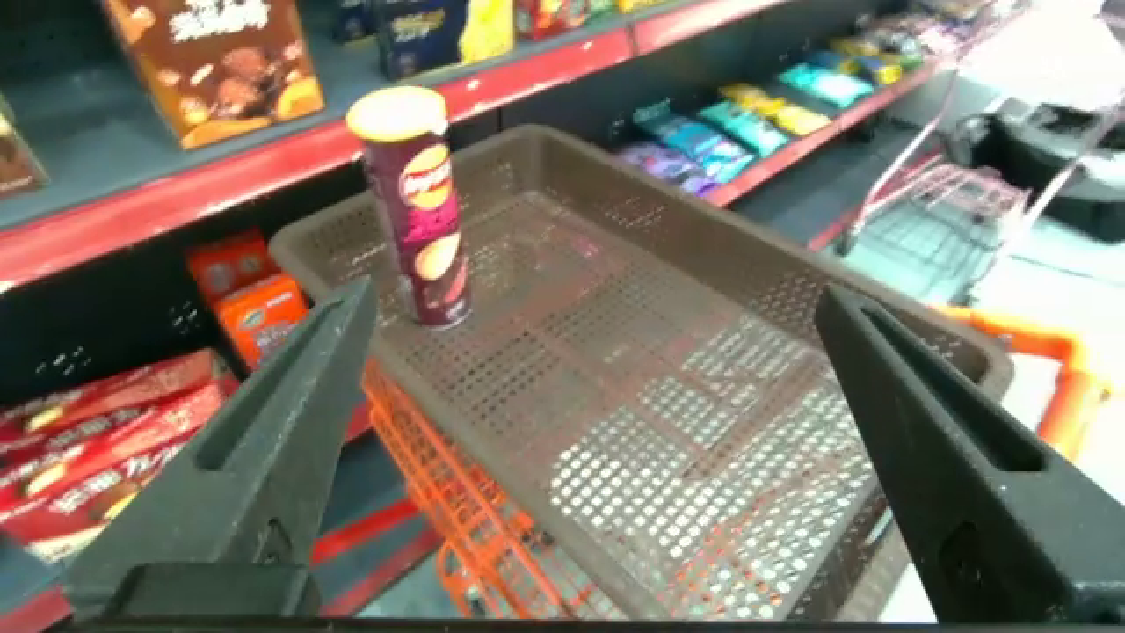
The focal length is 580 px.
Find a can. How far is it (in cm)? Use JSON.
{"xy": [396, 120], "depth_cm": 38.6}
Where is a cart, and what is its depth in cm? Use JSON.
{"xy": [927, 181], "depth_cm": 174.2}
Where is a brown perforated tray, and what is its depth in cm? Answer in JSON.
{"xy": [630, 385], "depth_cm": 47.7}
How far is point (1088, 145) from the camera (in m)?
1.673
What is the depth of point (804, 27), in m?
1.359
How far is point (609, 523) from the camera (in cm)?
39.9
